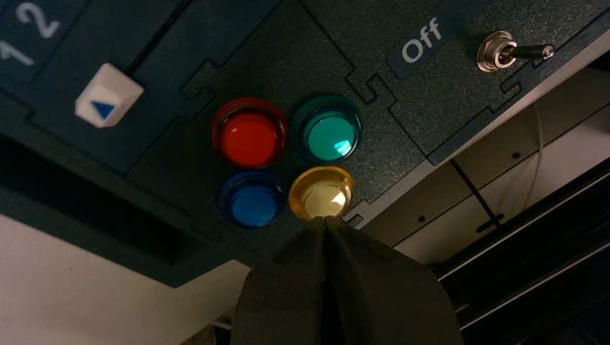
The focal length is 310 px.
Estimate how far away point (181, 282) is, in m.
0.169
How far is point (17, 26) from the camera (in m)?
0.096
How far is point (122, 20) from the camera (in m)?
0.100
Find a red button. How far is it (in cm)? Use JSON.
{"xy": [249, 134], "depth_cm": 12.2}
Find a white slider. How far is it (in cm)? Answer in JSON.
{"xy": [108, 95], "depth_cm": 10.0}
